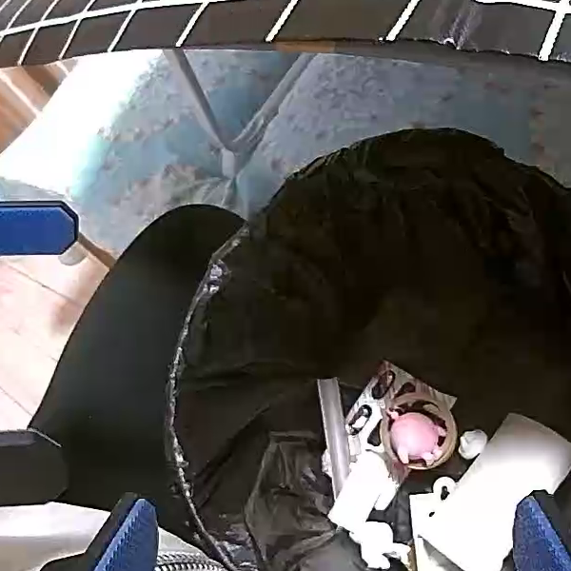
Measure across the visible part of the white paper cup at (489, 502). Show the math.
True size ≈ 10.0 cm
Opposite edges: (447, 560), (545, 427)
Size in the image = √((545 − 447)² + (560 − 427)²) = 165 px
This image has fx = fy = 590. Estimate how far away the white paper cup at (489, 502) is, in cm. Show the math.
Distance from the camera = focal length × true size ÷ size in the image = 590 × 10.0 ÷ 165 = 35.8 cm
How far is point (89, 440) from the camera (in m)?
0.33
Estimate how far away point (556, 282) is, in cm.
29.1
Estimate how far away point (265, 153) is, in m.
0.55
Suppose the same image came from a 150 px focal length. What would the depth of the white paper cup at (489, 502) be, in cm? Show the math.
Distance from the camera = focal length × true size ÷ size in the image = 150 × 10.0 ÷ 165 = 9.1 cm
